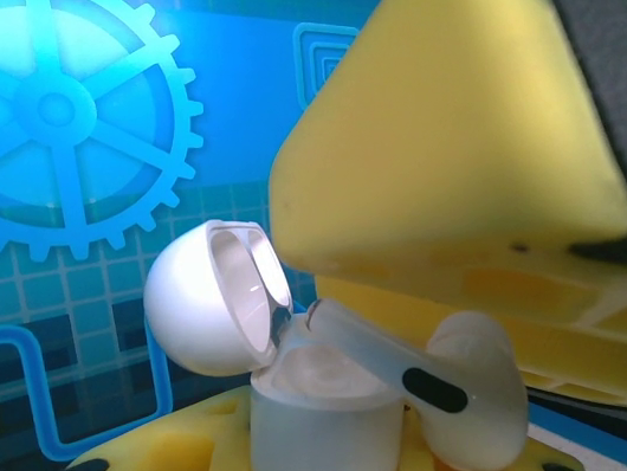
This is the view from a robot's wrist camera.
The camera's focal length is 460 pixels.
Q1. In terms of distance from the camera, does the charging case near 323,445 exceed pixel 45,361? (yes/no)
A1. No

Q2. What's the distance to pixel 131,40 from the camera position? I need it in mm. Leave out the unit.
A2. 475

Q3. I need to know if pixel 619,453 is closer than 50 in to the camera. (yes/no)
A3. Yes

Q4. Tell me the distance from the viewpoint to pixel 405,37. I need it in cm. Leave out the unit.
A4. 4.5

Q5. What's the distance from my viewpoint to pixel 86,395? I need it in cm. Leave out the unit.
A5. 47.1

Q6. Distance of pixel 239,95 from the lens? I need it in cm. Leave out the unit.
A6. 54.2

